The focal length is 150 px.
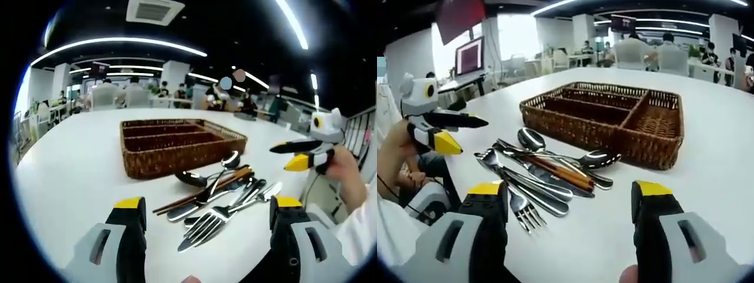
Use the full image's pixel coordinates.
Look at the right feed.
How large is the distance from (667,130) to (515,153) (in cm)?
29.9

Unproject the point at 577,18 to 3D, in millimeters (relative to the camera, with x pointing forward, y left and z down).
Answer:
(4121, -416, -4292)

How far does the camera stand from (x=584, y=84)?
0.478 meters

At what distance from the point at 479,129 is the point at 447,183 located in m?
0.200

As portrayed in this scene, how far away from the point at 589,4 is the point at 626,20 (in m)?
2.282

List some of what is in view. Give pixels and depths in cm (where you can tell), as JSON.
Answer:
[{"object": "brown wicker tray", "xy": [666, 146], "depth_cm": 17.0}, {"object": "white tabletop", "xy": [730, 174]}]

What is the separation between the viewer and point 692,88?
52.6cm

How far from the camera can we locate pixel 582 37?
4.411m

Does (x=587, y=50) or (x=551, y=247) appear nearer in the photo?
(x=551, y=247)

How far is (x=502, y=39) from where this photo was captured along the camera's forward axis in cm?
321.3

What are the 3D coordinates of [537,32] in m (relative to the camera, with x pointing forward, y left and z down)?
(3.773, 0.884, -3.340)

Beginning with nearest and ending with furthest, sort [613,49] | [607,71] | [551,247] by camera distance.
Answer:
[551,247], [607,71], [613,49]

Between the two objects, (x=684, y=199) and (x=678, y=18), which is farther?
(x=678, y=18)

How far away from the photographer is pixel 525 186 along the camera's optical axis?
0.658 feet

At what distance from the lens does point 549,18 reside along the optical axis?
3.821 meters

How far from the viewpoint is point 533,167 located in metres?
0.236

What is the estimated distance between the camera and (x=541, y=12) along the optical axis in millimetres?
3530

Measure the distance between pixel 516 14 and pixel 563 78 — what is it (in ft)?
13.872
